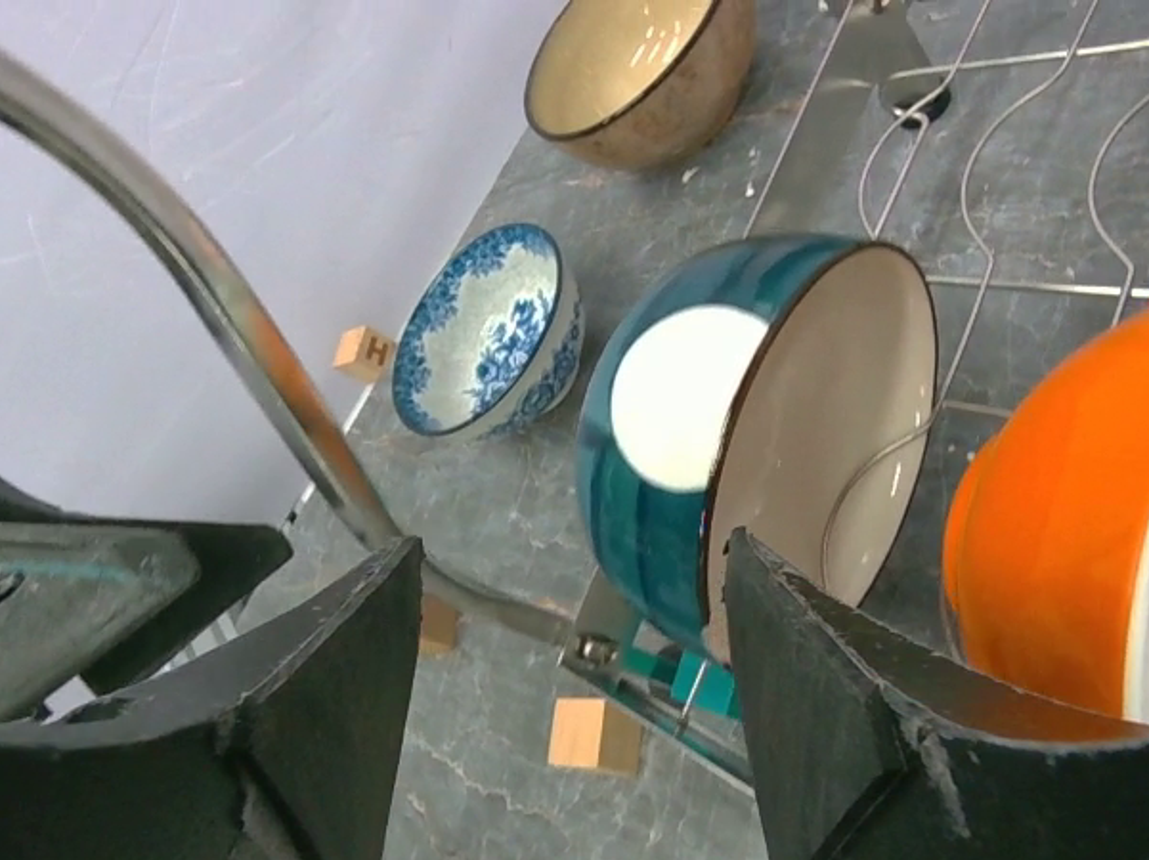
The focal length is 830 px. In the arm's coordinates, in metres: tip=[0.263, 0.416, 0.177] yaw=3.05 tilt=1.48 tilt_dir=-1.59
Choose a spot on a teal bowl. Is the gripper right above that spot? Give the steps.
Teal bowl: pixel (649, 457)
Spot straight below the gripper: (702, 623)
Error right in the picture ≈ 0.003 m
Error up in the picture ≈ 0.030 m
Picture right, in the arm's axes = (cos(yaw), sin(yaw)) = (cos(3.05), sin(3.05)) = (-0.996, 0.091)
Picture up, in the arm's axes = (-sin(yaw), cos(yaw)) = (-0.091, -0.996)
Move = error right × picture right + error up × picture up = 0.003 × (-0.996, 0.091) + 0.030 × (-0.091, -0.996) = (-0.006, -0.030) m
New position = tip + move = (0.263, 0.416) + (-0.006, -0.030) = (0.257, 0.386) m
Distance to move = √((-0.006)² + (-0.030)²) = 0.031 m
Lined up (within 0.02 m)? 0.031 ≥ 0.02, so no
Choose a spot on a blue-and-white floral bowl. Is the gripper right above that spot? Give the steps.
Blue-and-white floral bowl: pixel (486, 362)
Spot straight below the gripper: (702, 623)
Error right in the picture ≈ -0.183 m
Error up in the picture ≈ 0.228 m
Picture right, in the arm's axes = (cos(yaw), sin(yaw)) = (cos(3.05), sin(3.05)) = (-0.996, 0.091)
Picture up, in the arm's axes = (-sin(yaw), cos(yaw)) = (-0.091, -0.996)
Move = error right × picture right + error up × picture up = -0.183 × (-0.996, 0.091) + 0.228 × (-0.091, -0.996) = (0.162, -0.244) m
New position = tip + move = (0.263, 0.416) + (0.162, -0.244) = (0.425, 0.172) m
Distance to move = √(0.162² + (-0.244)²) = 0.293 m
Lined up (within 0.02 m)? 0.293 ≥ 0.02, so no
